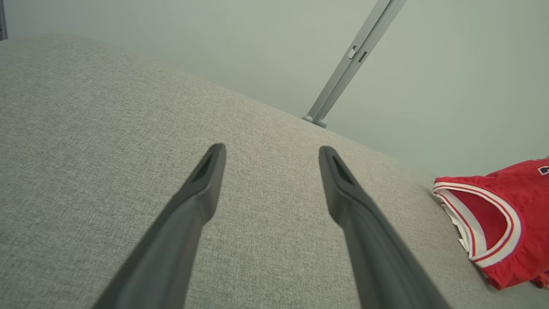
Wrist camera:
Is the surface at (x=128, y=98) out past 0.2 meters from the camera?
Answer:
yes
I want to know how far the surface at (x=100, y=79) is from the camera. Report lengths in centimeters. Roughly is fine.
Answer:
26 centimeters
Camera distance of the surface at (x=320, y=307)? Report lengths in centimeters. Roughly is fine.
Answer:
19 centimeters
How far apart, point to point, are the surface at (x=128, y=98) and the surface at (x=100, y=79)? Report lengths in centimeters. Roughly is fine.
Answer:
5 centimeters
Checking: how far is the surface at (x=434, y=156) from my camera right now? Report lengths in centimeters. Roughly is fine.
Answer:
89 centimeters
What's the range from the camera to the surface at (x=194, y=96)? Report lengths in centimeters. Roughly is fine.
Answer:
32 centimeters
